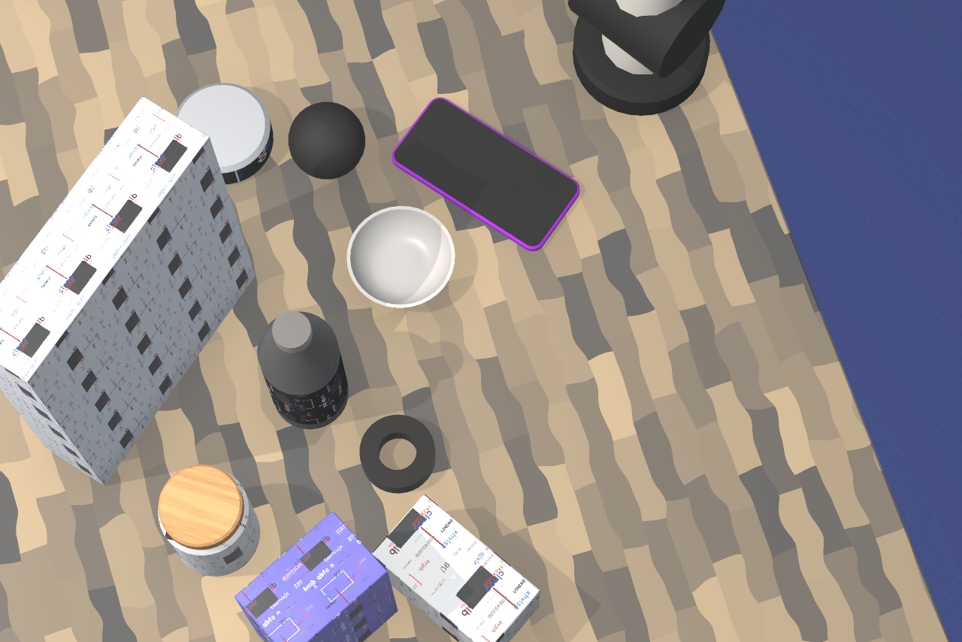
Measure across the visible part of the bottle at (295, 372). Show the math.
Physical span ~ 6.2 cm
Endpoints: (266, 382), (341, 357)
Span in pixels = sqrt((341 - 266)**2 + (382 - 357)**2) = 79 px
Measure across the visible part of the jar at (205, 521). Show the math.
Physical span ~ 7.1 cm
Endpoints: (168, 540), (249, 500)
Span in pixels = sqrt((249 - 168)**2 + (540 - 500)**2) = 90 px
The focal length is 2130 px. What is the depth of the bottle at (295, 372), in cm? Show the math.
Depth = focal length * physical span / span in pixels = 2130 * 6.2 / 79 = 167.2 cm
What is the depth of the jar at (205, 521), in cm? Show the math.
Depth = focal length * physical span / span in pixels = 2130 * 7.1 / 90 = 168.0 cm
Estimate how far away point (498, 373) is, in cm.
181.0
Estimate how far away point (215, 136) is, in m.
1.84
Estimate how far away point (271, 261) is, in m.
1.84
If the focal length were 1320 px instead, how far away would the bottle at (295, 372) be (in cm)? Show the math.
Depth = focal length * physical span / span in pixels = 1320 * 6.2 / 79 = 103.6 cm
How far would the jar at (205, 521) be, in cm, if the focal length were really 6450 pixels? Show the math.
Depth = focal length * physical span / span in pixels = 6450 * 7.1 / 90 = 508.8 cm
